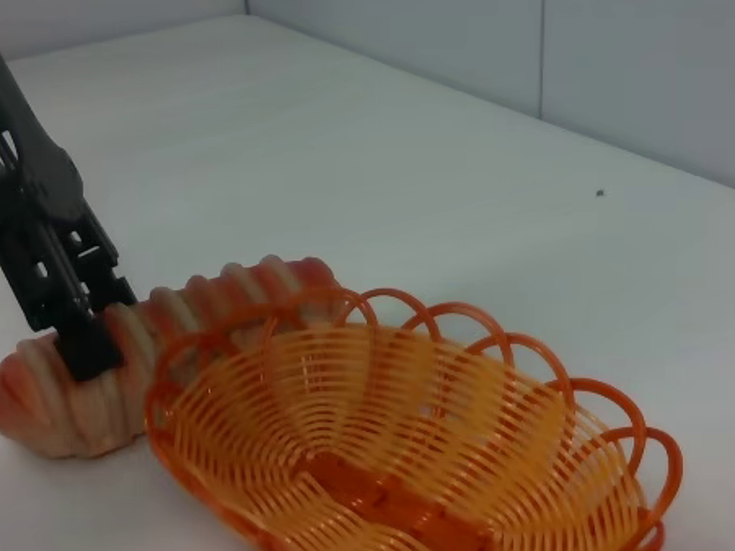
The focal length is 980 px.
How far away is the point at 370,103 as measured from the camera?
0.709 meters

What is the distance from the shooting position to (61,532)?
1.107 feet

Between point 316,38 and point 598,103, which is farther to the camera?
point 316,38

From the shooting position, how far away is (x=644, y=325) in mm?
424

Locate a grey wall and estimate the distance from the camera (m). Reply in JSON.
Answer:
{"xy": [576, 7], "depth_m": 0.597}

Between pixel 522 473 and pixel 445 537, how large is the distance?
33mm

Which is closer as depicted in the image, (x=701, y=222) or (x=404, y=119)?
(x=701, y=222)

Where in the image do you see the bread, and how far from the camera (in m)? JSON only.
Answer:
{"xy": [209, 308], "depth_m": 0.388}

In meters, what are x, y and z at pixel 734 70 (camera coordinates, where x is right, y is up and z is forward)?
(0.192, 0.107, 0.517)

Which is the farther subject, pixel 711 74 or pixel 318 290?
pixel 711 74

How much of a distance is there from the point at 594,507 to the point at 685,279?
18.9 centimetres

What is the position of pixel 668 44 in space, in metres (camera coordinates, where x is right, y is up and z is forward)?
(0.167, 0.128, 0.547)

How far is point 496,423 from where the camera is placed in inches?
13.35

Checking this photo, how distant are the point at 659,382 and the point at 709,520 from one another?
0.254 ft

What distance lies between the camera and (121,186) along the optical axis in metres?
0.605

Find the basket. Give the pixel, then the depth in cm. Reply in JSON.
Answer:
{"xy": [396, 486], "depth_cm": 33.6}

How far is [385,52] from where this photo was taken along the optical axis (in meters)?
0.791

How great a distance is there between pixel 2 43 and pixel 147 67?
143mm

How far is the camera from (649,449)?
0.349 meters

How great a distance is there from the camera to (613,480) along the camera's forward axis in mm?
300
